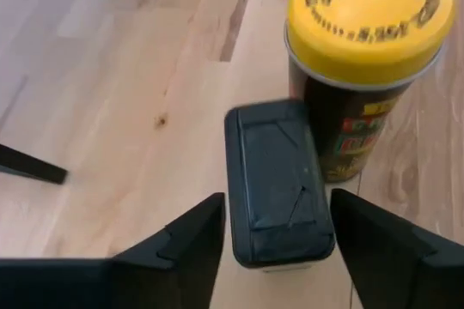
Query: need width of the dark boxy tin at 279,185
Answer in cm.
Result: 3.2 centimeters
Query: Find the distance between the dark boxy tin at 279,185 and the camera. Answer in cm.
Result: 9.2 centimeters
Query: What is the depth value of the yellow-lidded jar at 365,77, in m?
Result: 0.080 meters
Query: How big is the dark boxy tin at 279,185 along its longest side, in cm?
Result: 5.7 centimeters
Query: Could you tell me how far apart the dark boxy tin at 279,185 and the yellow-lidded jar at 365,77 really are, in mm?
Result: 42 millimeters
